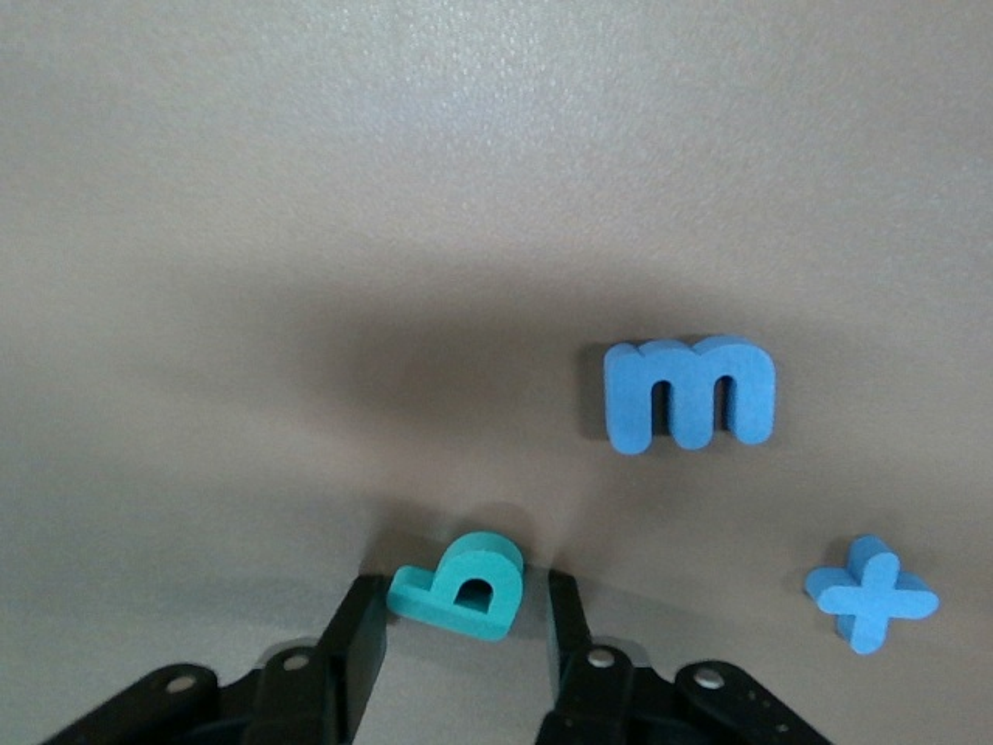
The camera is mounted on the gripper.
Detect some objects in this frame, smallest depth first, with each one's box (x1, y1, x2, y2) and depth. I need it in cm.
blue foam letter m: [604, 335, 776, 455], 12.9 cm
blue foam plus sign: [805, 535, 939, 655], 14.6 cm

